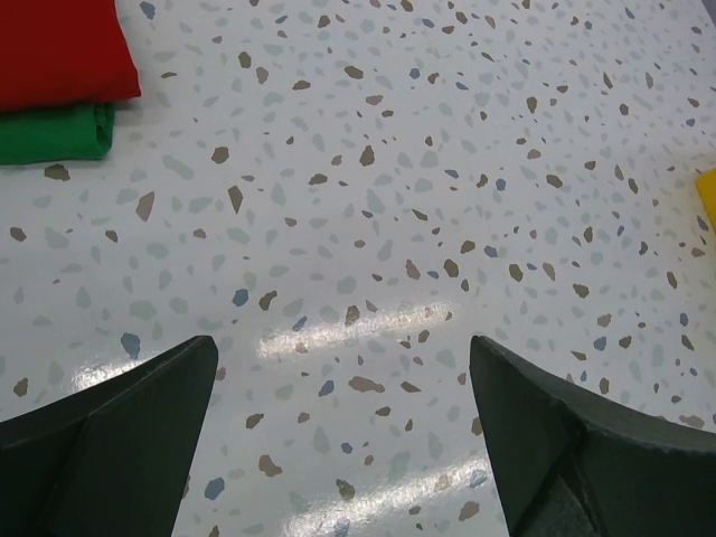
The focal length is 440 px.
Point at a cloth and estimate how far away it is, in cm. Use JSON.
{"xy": [65, 133], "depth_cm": 33.9}
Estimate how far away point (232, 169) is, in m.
0.394
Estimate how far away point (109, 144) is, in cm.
36.7
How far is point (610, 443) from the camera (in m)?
0.066
